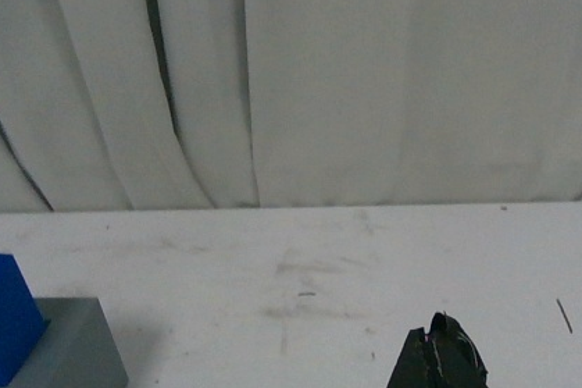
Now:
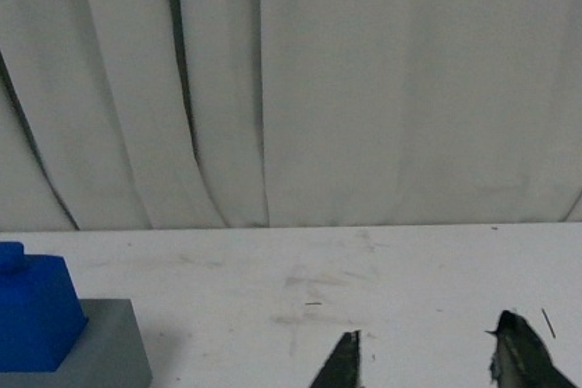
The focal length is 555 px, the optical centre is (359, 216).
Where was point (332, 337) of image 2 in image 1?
[327, 332]
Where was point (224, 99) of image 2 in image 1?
[205, 68]
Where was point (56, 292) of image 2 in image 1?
[3, 296]
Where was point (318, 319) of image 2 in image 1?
[312, 311]
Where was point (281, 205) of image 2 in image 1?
[272, 184]
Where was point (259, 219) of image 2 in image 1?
[248, 198]
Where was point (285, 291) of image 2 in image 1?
[276, 280]
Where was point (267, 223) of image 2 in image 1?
[257, 203]
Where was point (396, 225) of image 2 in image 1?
[397, 206]
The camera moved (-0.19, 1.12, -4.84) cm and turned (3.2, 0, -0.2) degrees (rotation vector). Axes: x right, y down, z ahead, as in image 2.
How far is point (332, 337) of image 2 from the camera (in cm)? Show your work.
In image 1: (327, 332)
Lens distortion: small
With the camera's turn undone = (327, 332) rotated by (-3.2, 0, 0.2) degrees = (326, 365)
Parallax in y = 365 - 337 = 28 px
Pixels from centre = 365 - 216 = 149 px
Depth = (focal length * move down - pixels from centre * move ahead) / parallax = (555 * 1.12 - 149 * (-4.84)) / 28 = (621.6 - (-721.16)) / 28 = 1342.76 / 28 = 48.0 cm
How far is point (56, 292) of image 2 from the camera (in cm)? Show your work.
In image 1: (3, 296)
Lens distortion: small
With the camera's turn undone = (3, 296) rotated by (-3.2, 0, 0.2) degrees = (-1, 327)
Parallax in x = -1 - 56 = -57 px
Pixels from centre = -1 - 359 = -360 px
Depth = (focal length * move right - pixels from centre * move ahead) / parallax = (555 * (-0.19) - (-360) * (-4.84)) / (-57) = (-105.45 - 1742.4) / (-57) = -1847.85 / (-57) = 32.4 cm
